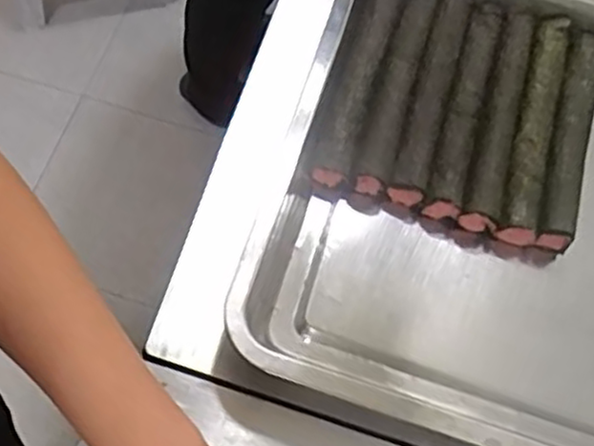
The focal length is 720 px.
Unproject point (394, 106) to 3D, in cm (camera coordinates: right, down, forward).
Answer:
(7.4, -8.9, 56.4)

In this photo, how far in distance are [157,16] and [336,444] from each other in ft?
4.239

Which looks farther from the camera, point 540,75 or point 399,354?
point 540,75

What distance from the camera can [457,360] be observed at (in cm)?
51.3

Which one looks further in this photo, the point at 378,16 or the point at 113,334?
the point at 378,16

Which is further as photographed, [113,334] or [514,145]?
[514,145]

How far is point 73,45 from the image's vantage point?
1.550 metres

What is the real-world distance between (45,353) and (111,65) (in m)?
1.296

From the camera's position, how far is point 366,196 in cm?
56.1

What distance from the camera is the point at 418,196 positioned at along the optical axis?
0.543 m

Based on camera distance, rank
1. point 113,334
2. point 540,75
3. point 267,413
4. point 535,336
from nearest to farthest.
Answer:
point 113,334, point 267,413, point 535,336, point 540,75

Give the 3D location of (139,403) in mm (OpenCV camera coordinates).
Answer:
(-78, 90, 356)

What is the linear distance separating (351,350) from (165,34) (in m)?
1.190

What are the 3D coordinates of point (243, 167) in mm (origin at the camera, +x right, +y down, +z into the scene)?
(-48, -49, 637)

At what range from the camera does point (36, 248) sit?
35.0cm

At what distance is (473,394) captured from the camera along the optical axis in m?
0.503

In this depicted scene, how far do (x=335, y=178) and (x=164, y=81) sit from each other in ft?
3.401

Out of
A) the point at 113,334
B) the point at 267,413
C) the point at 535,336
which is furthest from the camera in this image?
the point at 535,336

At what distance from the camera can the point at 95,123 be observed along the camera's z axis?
4.954 ft

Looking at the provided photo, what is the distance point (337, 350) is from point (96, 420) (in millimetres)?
204

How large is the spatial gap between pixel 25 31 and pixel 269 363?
1338mm

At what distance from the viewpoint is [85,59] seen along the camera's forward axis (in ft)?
5.061

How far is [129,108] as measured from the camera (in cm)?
151.0
